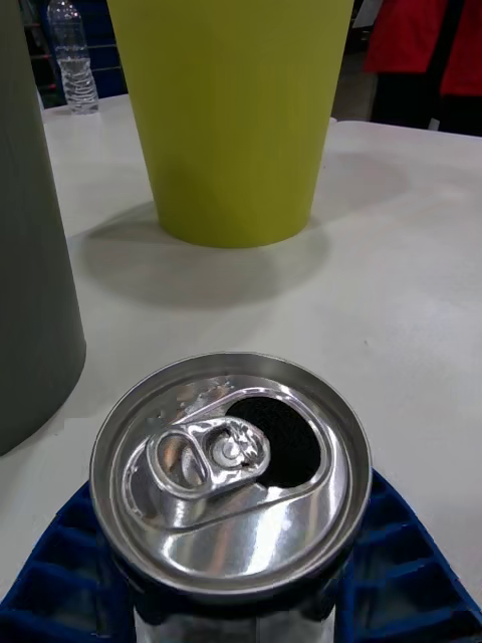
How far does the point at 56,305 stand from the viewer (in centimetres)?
19.3

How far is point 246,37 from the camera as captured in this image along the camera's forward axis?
0.247m

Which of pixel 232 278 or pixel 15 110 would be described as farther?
pixel 232 278

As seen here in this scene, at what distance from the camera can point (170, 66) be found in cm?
26.5

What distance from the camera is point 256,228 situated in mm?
345

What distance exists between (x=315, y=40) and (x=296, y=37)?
1.6cm

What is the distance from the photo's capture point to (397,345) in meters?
0.252

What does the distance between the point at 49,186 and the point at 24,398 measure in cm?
10.0

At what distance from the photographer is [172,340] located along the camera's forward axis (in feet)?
0.845

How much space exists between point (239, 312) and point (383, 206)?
244mm

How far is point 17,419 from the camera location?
0.618ft

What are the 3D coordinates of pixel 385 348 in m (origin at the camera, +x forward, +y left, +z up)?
(0.250, -0.092, -0.016)

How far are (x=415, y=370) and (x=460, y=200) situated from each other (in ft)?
0.984

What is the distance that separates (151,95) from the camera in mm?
288

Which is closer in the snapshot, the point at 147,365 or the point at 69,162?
the point at 147,365

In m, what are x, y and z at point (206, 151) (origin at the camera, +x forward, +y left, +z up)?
(0.299, 0.025, 0.131)

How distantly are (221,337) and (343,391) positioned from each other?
0.085 m

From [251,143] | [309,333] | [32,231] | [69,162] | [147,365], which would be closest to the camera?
[32,231]

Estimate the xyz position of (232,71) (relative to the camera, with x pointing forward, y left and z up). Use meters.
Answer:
(0.260, 0.005, 0.167)

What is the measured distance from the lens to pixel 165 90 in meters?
0.278

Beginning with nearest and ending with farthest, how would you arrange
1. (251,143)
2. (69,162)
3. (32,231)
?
(32,231) < (251,143) < (69,162)

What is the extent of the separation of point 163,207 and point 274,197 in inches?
4.15

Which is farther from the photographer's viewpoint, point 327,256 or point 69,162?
point 69,162
